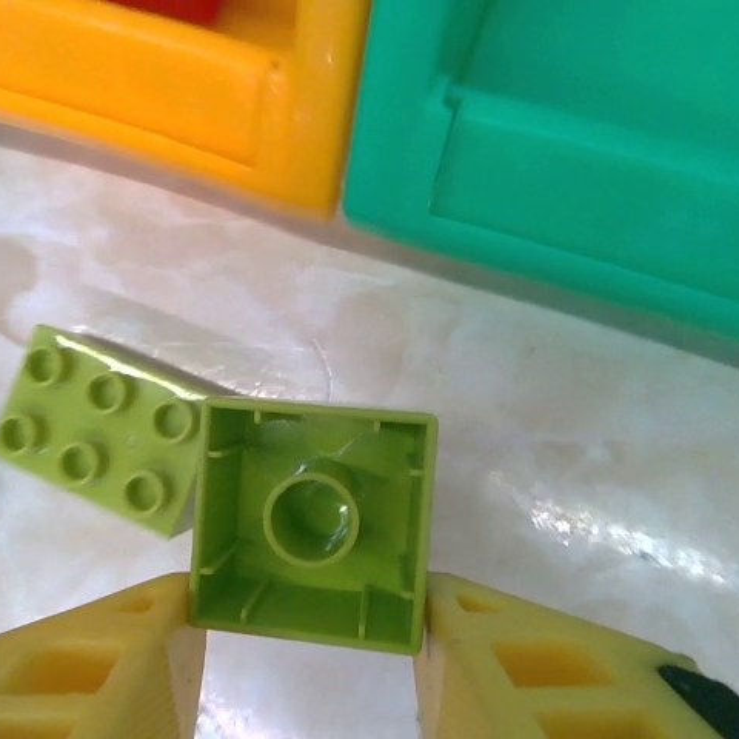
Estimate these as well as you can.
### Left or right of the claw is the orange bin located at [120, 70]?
left

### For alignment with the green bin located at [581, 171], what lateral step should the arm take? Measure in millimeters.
right: 42mm

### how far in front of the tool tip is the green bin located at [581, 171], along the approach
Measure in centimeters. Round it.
roughly 3cm

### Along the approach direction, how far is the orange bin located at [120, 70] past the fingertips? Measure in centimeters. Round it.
roughly 6cm

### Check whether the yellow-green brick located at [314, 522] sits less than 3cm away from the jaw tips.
yes

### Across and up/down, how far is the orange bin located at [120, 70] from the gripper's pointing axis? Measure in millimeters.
left: 34mm, up: 75mm

